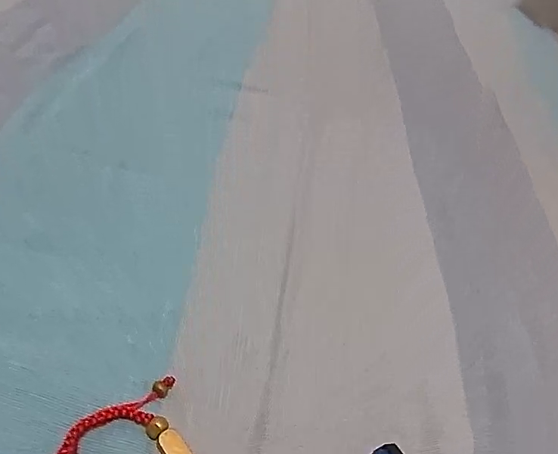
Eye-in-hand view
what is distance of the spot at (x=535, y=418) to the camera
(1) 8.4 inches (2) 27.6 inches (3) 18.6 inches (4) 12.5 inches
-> 1
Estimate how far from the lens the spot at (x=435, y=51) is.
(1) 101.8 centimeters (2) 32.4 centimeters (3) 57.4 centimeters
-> 3
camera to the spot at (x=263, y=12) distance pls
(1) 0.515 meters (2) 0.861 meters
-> 1
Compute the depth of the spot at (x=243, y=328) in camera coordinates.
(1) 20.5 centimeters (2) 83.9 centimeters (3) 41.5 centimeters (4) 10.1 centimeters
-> 1
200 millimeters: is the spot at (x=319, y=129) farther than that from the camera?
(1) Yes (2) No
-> 1
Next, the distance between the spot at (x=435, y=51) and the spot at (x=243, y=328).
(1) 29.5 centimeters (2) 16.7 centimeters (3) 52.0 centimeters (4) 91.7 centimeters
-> 3
